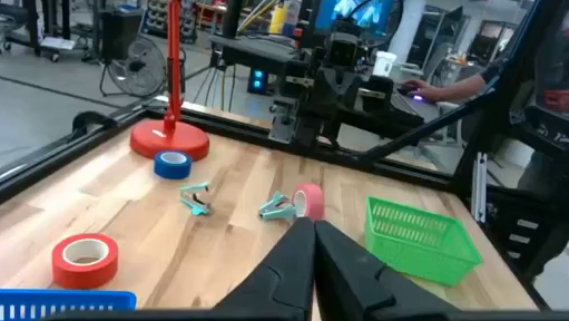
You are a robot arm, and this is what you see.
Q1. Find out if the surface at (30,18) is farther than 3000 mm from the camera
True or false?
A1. True.

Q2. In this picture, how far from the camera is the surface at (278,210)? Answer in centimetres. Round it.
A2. 57 cm.

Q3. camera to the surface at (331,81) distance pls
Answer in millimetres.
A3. 590 mm.

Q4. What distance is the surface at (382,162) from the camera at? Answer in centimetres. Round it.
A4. 89 cm.

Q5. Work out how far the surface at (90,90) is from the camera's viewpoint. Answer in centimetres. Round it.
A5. 356 cm.

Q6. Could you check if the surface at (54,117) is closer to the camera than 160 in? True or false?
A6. True.

